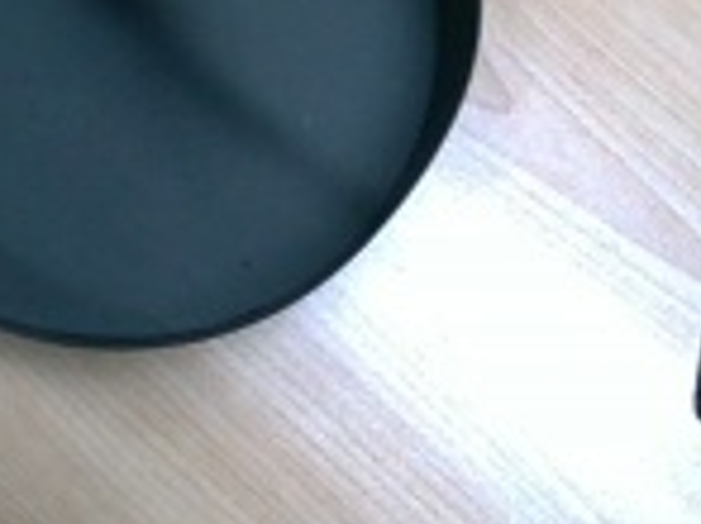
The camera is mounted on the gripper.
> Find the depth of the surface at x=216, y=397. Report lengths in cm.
roughly 23.5 cm
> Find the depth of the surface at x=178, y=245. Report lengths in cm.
roughly 23.5 cm
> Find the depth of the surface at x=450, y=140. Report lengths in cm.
roughly 25.0 cm
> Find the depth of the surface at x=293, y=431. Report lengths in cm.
roughly 23.7 cm
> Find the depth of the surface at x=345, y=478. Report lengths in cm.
roughly 23.9 cm
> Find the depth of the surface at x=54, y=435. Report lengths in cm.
roughly 22.7 cm
